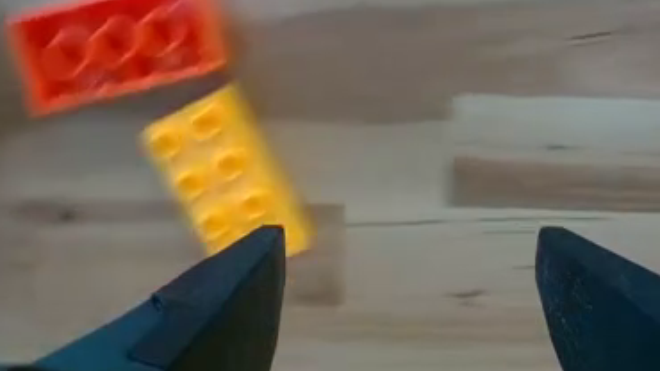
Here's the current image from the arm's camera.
Measuring the gap starting at the gripper and ending at the yellow block at (225, 168), which direction would the ruler point, from the camera's view, right or left?
A) right
B) left
=> B
If a tracker's offset is estimated x minus true x (rightward positive), and it put the estimate on the red block at (118, 41) when the truth was the yellow block at (225, 168), is the offset negative or positive?
A) positive
B) negative
=> B
If the robot collected items in top-down order as shown in the photo, which of the red block at (118, 41) or the yellow block at (225, 168) would be collected later?
A) the yellow block
B) the red block
=> A
Would you need to add to the red block at (118, 41)'s x-coordinate to reach the centre's x?
A) yes
B) no
=> A
